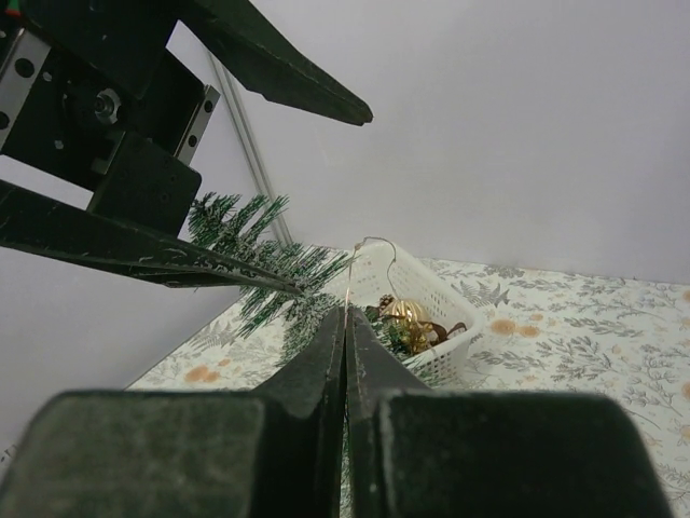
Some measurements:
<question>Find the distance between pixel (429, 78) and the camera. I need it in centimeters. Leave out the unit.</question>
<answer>72.6</answer>
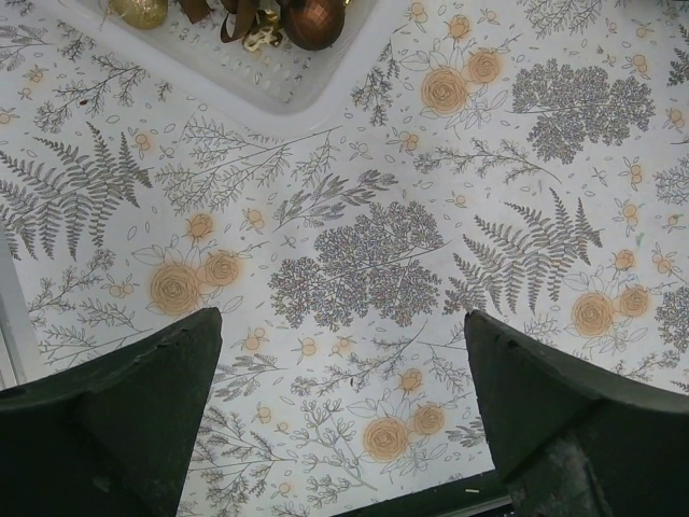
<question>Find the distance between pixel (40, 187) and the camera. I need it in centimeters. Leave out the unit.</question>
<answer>33.5</answer>
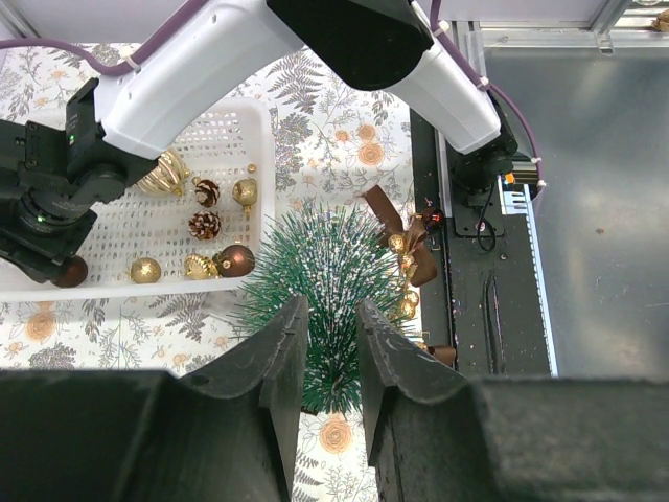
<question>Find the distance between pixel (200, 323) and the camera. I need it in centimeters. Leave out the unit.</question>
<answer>55.2</answer>
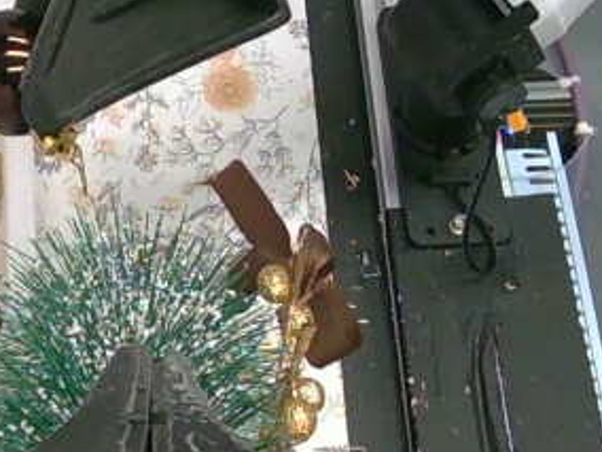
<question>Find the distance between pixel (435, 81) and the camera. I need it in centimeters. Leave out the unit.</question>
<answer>52.0</answer>
